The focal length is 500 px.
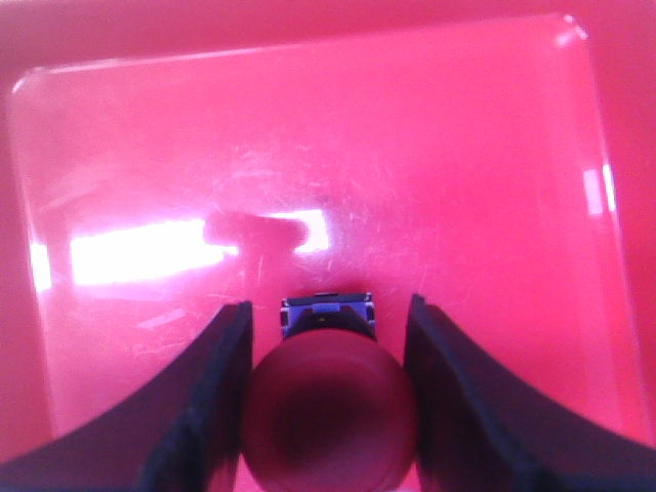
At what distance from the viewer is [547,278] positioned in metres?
0.193

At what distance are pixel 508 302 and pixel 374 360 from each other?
0.119m

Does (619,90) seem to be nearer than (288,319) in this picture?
No

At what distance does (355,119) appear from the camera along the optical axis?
18.9 cm

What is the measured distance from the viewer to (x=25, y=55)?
168 mm

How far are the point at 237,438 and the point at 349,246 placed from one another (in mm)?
101

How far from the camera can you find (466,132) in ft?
0.632

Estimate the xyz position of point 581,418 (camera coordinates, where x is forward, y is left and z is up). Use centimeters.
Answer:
(6.6, -3.3, -2.5)

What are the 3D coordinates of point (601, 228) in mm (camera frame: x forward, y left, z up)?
(195, -105, -2)

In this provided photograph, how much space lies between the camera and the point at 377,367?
0.088m

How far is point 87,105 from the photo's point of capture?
17.8cm

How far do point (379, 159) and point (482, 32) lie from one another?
0.063 meters

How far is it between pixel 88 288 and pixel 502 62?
174 millimetres

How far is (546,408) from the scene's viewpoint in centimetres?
6.8

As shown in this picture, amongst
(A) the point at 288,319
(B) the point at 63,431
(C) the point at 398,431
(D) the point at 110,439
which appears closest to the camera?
(D) the point at 110,439

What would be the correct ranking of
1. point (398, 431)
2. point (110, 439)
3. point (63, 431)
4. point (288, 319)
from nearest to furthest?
point (110, 439)
point (398, 431)
point (288, 319)
point (63, 431)

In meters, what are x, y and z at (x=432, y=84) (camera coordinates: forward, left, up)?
(0.192, -0.039, 0.053)

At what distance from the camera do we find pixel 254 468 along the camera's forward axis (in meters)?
0.089

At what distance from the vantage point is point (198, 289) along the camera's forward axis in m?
0.180

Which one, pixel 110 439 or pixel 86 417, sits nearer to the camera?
pixel 110 439

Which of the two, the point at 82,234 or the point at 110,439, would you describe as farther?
the point at 82,234

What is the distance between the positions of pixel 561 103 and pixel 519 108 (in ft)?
0.056

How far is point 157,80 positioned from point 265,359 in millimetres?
127
